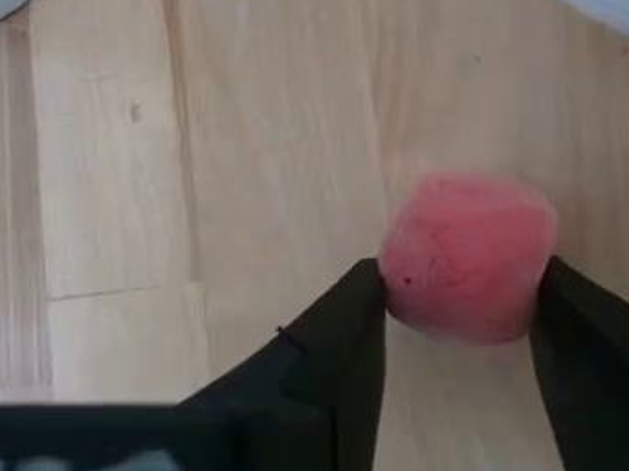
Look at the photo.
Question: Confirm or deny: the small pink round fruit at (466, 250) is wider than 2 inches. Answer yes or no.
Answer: no

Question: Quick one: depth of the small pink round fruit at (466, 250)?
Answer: 92 millimetres

